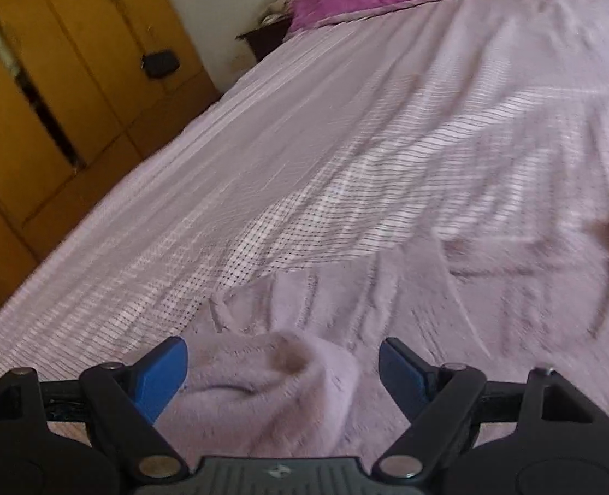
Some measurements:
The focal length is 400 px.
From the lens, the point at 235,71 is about 251 centimetres away.
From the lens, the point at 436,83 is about 57 centimetres away.
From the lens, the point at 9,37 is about 139 centimetres away.
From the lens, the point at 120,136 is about 203 centimetres away.
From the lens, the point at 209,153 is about 71 centimetres away.
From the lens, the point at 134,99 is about 209 centimetres away.
